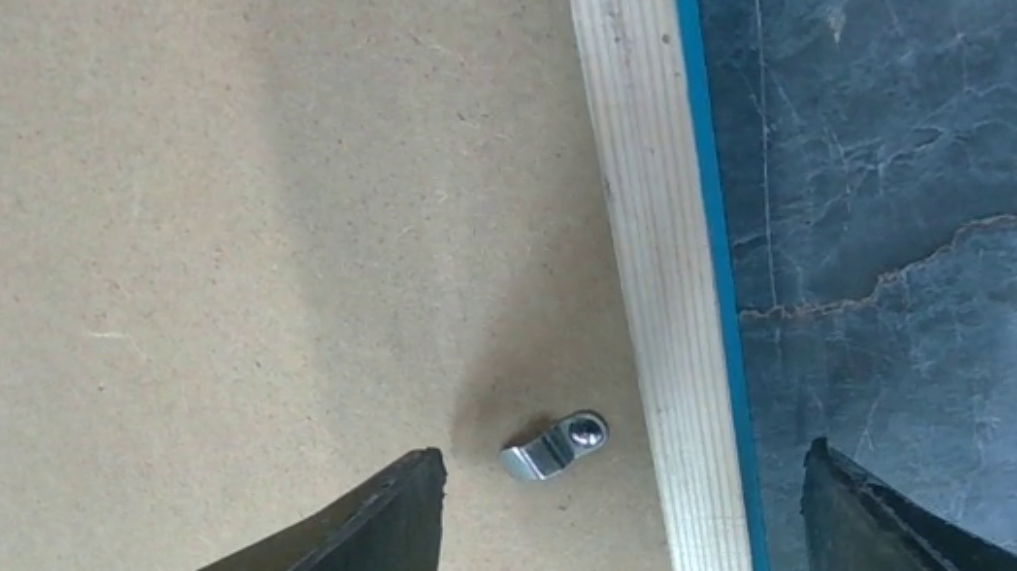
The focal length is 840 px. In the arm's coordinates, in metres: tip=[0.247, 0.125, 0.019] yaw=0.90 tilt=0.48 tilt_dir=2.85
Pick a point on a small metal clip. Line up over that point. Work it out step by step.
Small metal clip: at (540, 457)
Where the gripper would land: (626, 452)
Error right in the image ≈ -0.016 m
Error up in the image ≈ -0.001 m
Image right, in the arm's axes = (cos(yaw), sin(yaw)) = (cos(0.90), sin(0.90)) = (0.622, 0.783)
Image up, in the arm's axes = (-sin(yaw), cos(yaw)) = (-0.783, 0.622)
Move = error right × image right + error up × image up = -0.016 × (0.622, 0.783) + (-0.001) × (-0.783, 0.622) = (-0.009, -0.013) m
Target = tip + move = (0.247, 0.125) + (-0.009, -0.013) = (0.238, 0.112) m
Length of the move = √((-0.009)² + (-0.013)²) = 0.016 m
Lined up before the move (within 0.02 m)? 0.016 < 0.02, so yes
